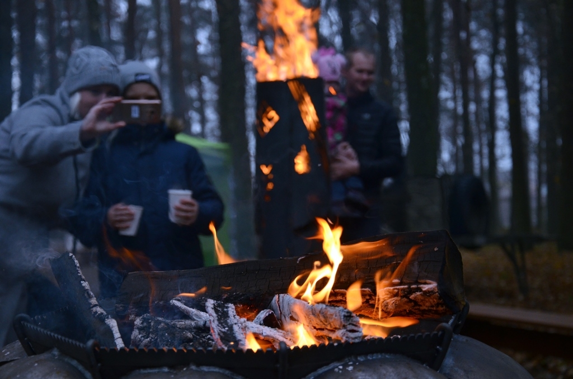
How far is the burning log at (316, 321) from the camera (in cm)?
211.5
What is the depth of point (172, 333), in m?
2.215
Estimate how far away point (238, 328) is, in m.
2.217
